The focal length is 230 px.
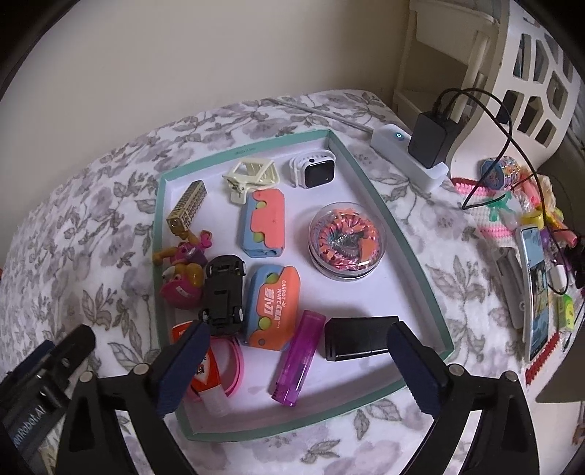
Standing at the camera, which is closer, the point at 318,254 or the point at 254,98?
the point at 318,254

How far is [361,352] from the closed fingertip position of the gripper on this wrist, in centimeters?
5.0

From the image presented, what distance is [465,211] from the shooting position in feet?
0.770

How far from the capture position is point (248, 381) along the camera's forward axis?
16.2 centimetres

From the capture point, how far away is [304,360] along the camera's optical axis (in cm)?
16.1

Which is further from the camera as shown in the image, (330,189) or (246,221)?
(330,189)

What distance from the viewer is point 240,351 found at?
0.165 metres

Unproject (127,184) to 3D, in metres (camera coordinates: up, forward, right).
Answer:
(0.119, 0.276, -0.276)

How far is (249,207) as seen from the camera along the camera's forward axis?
214mm

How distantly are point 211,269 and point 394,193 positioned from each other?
21.8 cm

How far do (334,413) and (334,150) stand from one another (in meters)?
0.286

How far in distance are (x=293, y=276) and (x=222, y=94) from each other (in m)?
0.410

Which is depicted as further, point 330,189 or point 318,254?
point 330,189

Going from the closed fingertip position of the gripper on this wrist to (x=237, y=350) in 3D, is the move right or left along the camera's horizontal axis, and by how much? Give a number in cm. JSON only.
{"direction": "left", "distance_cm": 4.7}

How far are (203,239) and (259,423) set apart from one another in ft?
0.572

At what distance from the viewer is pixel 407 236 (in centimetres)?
21.9

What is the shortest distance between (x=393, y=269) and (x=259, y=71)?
16.99 inches

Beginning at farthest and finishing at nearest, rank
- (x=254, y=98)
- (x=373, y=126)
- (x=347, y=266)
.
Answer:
(x=254, y=98)
(x=373, y=126)
(x=347, y=266)

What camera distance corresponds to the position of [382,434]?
0.451ft

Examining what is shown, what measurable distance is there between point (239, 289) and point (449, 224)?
24.4 centimetres

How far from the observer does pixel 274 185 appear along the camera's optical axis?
230 mm

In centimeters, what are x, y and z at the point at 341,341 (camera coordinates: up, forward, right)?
(-5.5, 13.8, 2.9)

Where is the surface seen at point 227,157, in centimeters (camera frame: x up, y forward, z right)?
(12.5, 25.2, -8.6)

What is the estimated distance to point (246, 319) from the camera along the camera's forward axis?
167mm

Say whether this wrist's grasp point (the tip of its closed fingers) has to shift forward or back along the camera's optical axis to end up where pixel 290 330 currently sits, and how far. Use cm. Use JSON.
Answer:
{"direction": "forward", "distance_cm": 3.4}

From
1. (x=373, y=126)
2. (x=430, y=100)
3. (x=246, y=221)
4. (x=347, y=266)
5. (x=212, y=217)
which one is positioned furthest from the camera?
(x=430, y=100)

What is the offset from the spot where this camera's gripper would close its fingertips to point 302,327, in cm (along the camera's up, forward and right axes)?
(-1.9, 4.2, 0.4)
